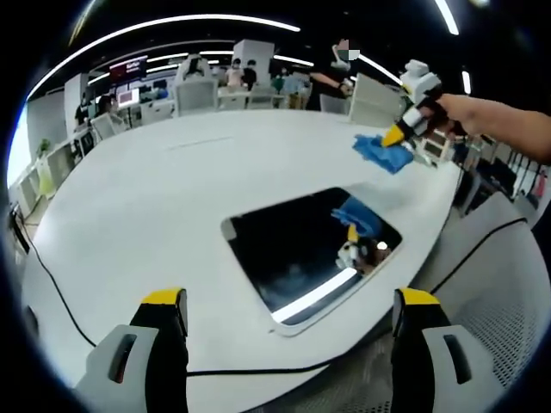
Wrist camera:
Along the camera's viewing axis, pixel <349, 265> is 7.9 inches out.
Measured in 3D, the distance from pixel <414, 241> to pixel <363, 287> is 6.0 inches.
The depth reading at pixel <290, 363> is 4.5 inches.
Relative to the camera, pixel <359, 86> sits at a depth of 35.7 inches.
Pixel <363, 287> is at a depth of 7.2 inches.
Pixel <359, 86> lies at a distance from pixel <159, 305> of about 51.7 inches.
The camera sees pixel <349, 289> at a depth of 6.9 inches.
